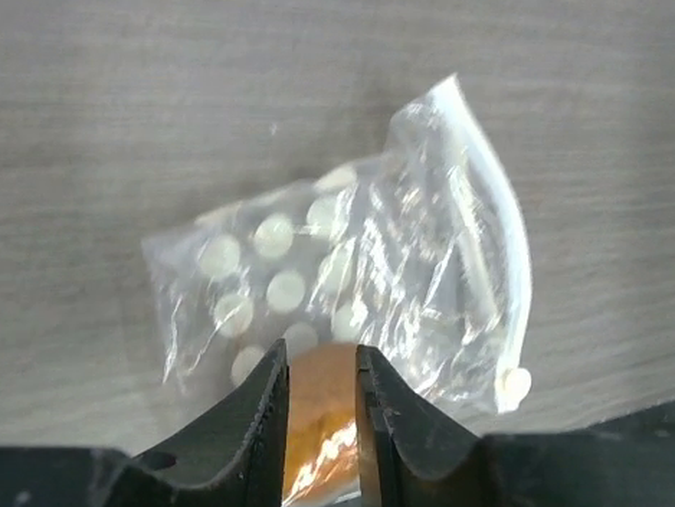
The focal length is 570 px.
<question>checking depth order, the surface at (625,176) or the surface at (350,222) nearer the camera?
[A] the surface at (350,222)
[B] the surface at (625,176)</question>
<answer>A</answer>
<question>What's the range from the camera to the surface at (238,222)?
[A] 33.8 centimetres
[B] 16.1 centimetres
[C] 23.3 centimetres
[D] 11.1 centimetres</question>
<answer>C</answer>
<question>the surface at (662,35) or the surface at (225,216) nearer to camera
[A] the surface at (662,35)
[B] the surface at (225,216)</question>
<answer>B</answer>
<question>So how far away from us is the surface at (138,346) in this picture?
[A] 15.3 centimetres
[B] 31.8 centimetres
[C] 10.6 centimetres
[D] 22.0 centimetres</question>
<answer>D</answer>
